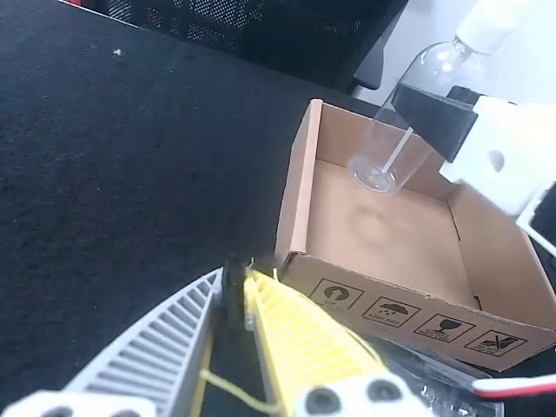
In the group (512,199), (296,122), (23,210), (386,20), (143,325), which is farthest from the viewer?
(386,20)

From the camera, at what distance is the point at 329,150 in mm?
327

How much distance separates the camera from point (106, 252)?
22.7cm

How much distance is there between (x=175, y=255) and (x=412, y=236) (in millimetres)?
178

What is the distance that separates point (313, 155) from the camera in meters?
0.251

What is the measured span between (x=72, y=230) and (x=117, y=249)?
0.094ft

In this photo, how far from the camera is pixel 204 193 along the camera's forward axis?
0.910 feet

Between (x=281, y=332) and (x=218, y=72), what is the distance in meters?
0.333

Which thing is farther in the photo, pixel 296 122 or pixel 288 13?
pixel 288 13

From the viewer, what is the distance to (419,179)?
33.9 cm

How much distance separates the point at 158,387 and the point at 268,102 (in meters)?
0.322

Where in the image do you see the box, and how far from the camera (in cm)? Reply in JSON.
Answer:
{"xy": [296, 199], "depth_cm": 22.4}

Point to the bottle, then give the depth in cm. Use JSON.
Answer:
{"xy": [383, 143], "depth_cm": 24.1}

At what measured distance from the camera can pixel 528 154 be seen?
15.0 cm

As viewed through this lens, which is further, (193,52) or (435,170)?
(193,52)

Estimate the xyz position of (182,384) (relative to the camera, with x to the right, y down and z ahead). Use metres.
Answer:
(-0.019, 0.039, 0.085)

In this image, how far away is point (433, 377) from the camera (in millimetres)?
219

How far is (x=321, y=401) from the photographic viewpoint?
7.4cm

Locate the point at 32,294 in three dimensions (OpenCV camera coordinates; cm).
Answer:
(-12.0, 4.6, 20.1)
